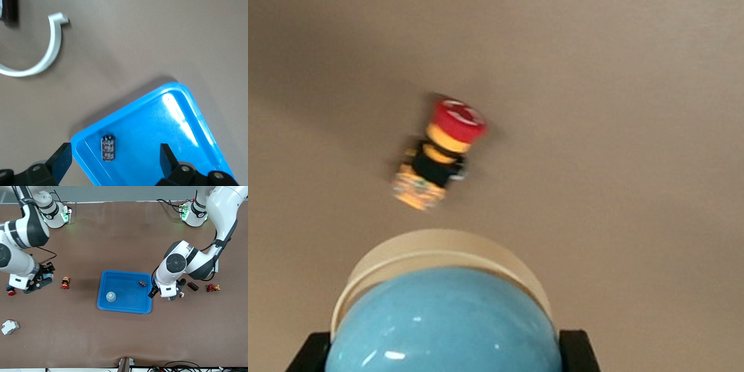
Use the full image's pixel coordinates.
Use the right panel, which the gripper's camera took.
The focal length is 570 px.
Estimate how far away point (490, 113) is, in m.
0.410
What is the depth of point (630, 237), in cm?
44.2
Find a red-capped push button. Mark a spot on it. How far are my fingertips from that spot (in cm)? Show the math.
Where the fingertips would meet: at (447, 355), depth ≈ 16.4 cm
Red-capped push button: at (436, 153), depth ≈ 39.4 cm
Ahead = object depth - fingertip depth = 39.4 - 16.4 = 23.0 cm
Right of the fingertips ≈ -2.2 cm
Down from the fingertips ≈ -5.6 cm
Distance = √(ahead² + right² + down²) = √(23.0² + (-2.2)² + (-5.6)²) = 23.8 cm
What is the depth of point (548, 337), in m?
0.133
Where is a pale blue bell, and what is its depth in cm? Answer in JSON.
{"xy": [445, 361], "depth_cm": 11.9}
